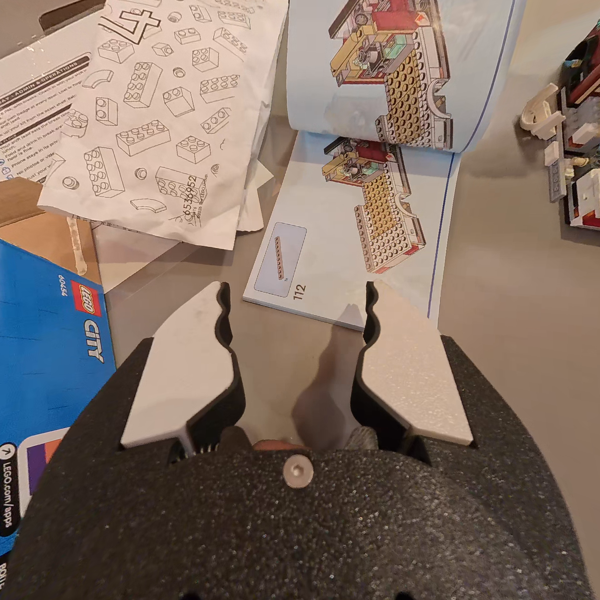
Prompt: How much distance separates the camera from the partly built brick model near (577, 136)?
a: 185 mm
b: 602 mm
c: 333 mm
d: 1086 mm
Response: a

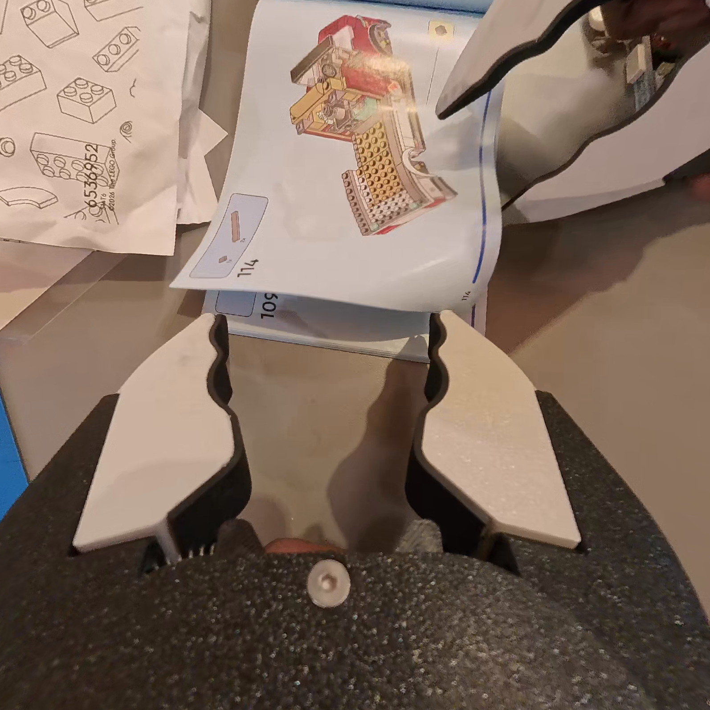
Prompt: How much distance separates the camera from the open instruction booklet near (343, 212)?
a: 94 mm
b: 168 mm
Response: b

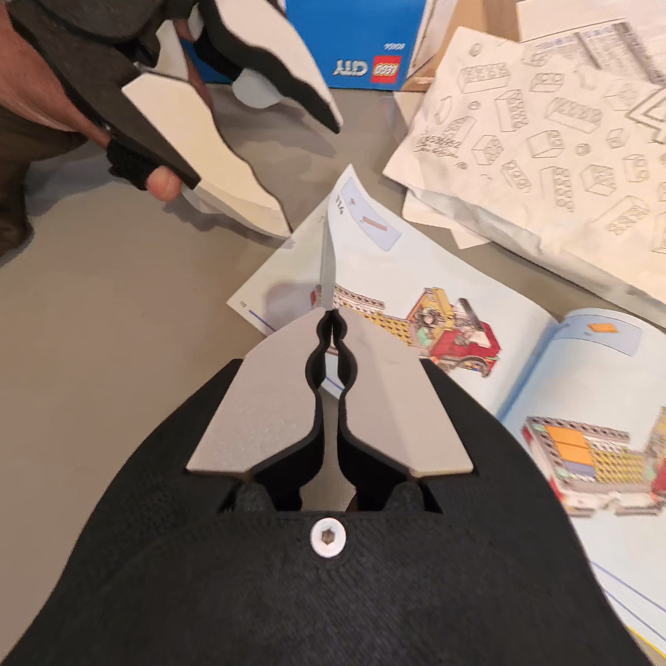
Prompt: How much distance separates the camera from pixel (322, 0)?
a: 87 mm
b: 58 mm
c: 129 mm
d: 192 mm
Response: d

